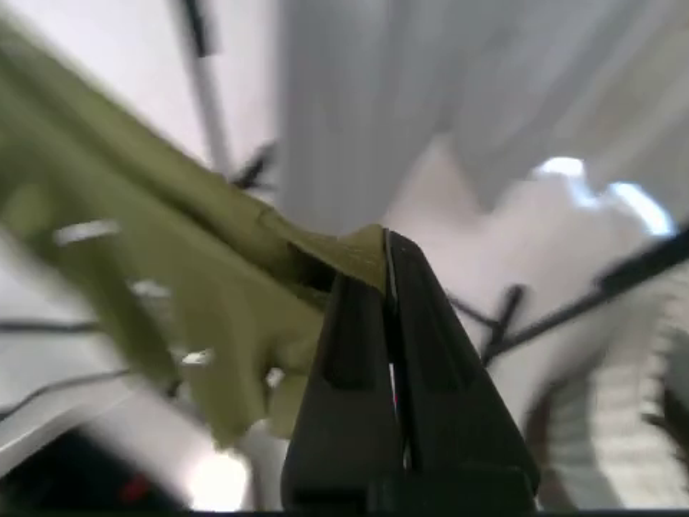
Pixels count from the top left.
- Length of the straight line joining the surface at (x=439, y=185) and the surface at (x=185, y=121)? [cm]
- 70.5 cm.
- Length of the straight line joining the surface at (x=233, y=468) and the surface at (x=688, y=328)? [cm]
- 79.5 cm.
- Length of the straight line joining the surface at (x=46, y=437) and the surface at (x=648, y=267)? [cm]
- 86.2 cm.
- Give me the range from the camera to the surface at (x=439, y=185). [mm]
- 1256 mm.
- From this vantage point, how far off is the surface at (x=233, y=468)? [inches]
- 27.8 in.
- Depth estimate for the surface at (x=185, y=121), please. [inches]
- 48.9 in.
